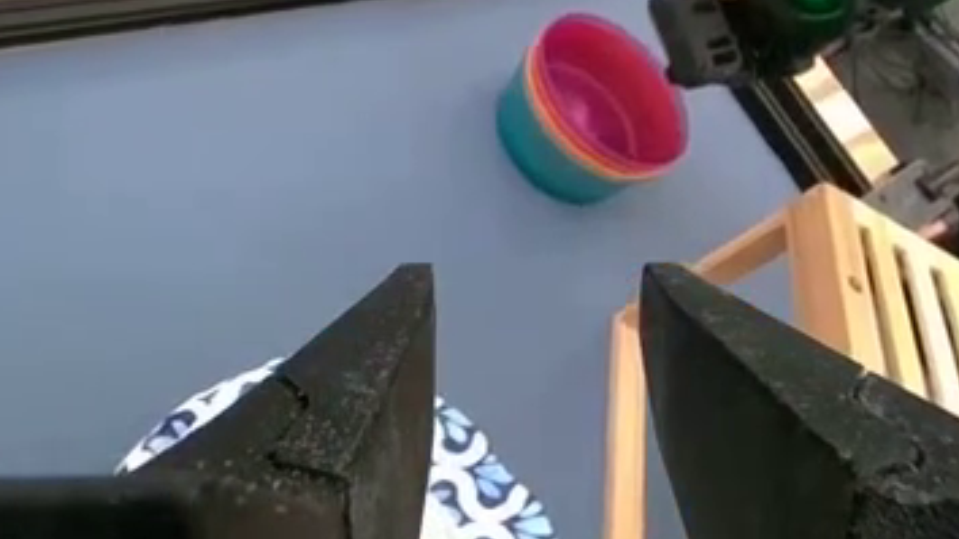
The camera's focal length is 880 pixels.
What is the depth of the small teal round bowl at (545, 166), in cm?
58.5
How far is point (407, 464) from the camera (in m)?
0.081
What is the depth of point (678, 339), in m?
0.091
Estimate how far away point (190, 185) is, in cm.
44.6
